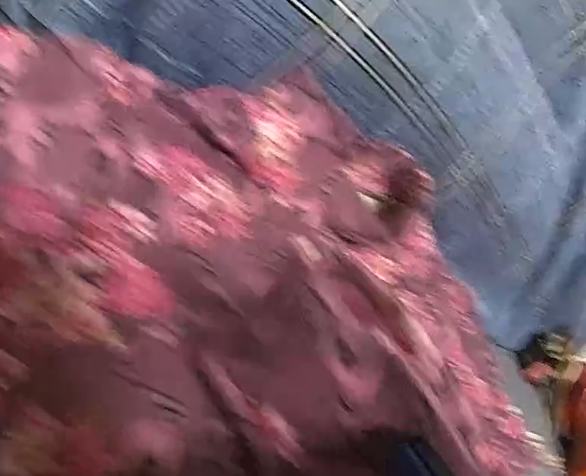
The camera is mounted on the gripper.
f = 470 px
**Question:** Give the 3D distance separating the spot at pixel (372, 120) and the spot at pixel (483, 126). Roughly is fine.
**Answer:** Approx. 4 in

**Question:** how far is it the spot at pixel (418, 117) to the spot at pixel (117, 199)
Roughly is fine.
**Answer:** Approx. 9 in

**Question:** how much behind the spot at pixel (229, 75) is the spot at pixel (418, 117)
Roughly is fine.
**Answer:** Approx. 2 in

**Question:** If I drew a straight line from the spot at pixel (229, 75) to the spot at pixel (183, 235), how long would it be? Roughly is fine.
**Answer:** Approx. 4 in

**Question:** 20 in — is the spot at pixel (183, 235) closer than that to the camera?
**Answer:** Yes

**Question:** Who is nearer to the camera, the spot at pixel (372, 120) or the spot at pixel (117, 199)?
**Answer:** The spot at pixel (117, 199)

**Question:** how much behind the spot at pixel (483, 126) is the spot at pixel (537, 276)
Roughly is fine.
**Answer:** Approx. 6 in

